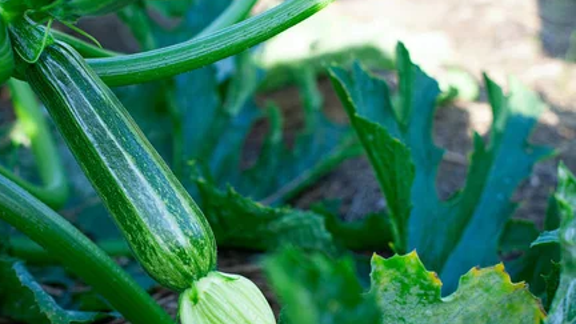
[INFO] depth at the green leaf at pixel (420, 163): 97 centimetres.
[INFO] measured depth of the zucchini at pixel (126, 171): 74 centimetres.
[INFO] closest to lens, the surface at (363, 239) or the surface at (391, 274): The surface at (391, 274).
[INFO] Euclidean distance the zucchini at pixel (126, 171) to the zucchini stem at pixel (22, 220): 8 centimetres.
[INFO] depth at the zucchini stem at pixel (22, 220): 77 centimetres.
